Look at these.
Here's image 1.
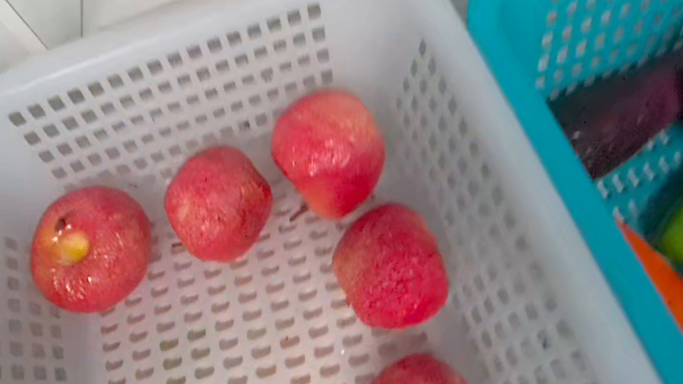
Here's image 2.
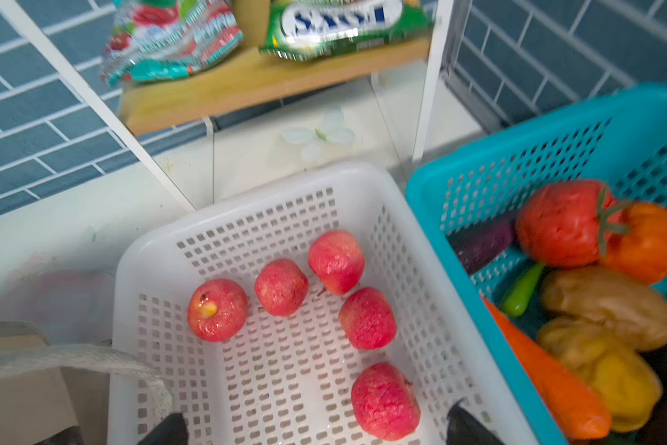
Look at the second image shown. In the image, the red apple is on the left.
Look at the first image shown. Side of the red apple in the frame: left.
